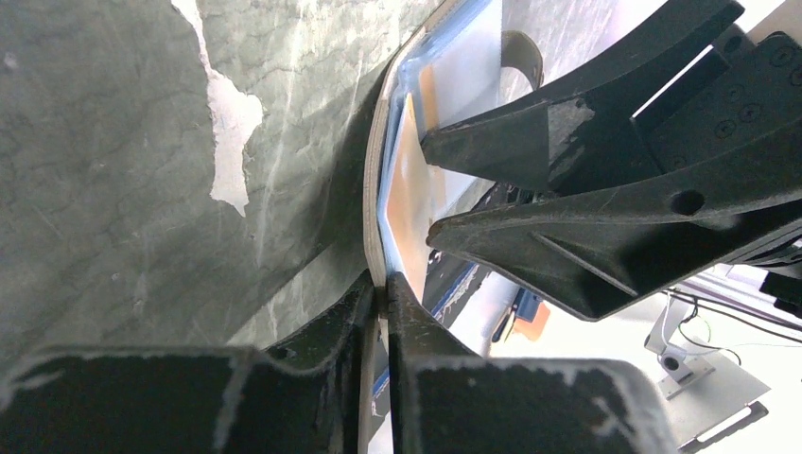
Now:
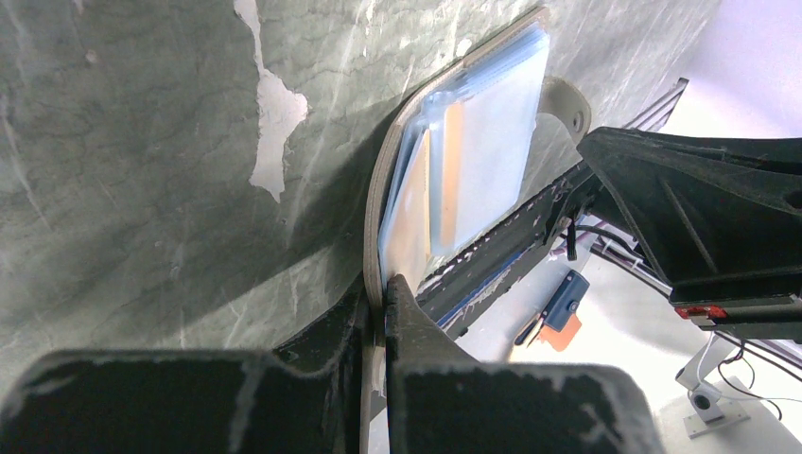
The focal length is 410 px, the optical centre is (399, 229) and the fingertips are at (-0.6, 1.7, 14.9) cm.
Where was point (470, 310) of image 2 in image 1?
[448, 312]
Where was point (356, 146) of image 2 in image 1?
[316, 148]
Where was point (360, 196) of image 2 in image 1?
[327, 201]
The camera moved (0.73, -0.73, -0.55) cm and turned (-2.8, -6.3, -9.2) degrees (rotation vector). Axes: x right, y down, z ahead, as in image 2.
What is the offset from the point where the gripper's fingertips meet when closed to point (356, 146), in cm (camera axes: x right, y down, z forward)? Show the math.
Same point in image 1: (316, 148)
Lens distortion: small
Without the rotation = (316, 148) rotated by (2.8, 6.3, 9.2) degrees = (377, 120)
Shift in y = 120 - 146 = -26 px
Pixels from centre = 120 - 229 = -109 px
Depth = (focal length * move down - pixels from centre * move ahead) / shift = (410 * (-0.73) - (-109) * (-0.55)) / (-26) = (-299.3 - 59.95) / (-26) = -359.25 / (-26) = 13.8 cm
Right of the camera = (x - centre x) * depth / focal length = (356 - 399) * 13.8 / 410 = -1.4 cm
Down from the camera = (y - centre y) * depth / focal length = (146 - 229) * 13.8 / 410 = -2.8 cm
Offset = (right, down, depth) - fingertips = (-1.4, -2.8, 13.8) - (-0.6, 1.7, 14.9) = (-0.8, -4.5, -1.1) cm
Between the fingers? no
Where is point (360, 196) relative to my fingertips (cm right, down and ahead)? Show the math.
Same point in image 1: (327, 201)
Lens distortion: small
Without the rotation = (327, 201) rotated by (2.8, 6.3, 9.2) degrees = (379, 174)
Shift in y = 174 - 196 = -22 px
Pixels from centre = 174 - 229 = -55 px
Depth = (focal length * move down - pixels from centre * move ahead) / shift = (410 * (-0.73) - (-55) * (-0.55)) / (-22) = (-299.3 - 30.25) / (-22) = -329.55 / (-22) = 15.0 cm
Right of the camera = (x - centre x) * depth / focal length = (360 - 399) * 15.0 / 410 = -1.4 cm
Down from the camera = (y - centre y) * depth / focal length = (196 - 229) * 15.0 / 410 = -1.2 cm
Offset = (right, down, depth) - fingertips = (-1.4, -1.2, 15.0) - (-0.6, 1.7, 14.9) = (-0.8, -2.9, 0.1) cm
Between the fingers? no
